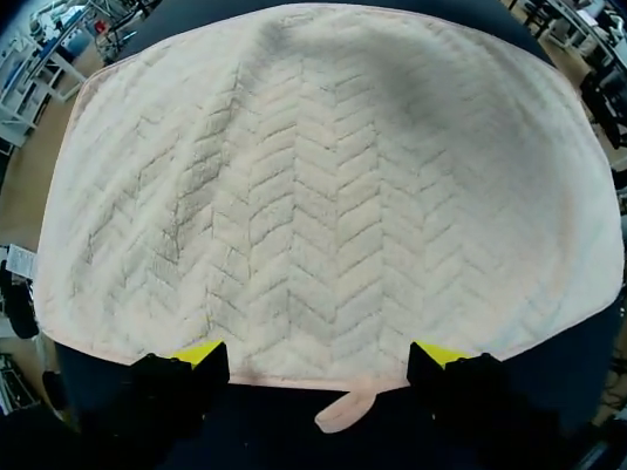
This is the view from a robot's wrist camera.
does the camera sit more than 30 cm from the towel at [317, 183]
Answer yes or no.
no
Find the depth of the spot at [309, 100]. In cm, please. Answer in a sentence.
It's roughly 15.0 cm from the lens.
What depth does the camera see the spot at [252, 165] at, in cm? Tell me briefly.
14.1 cm or so.
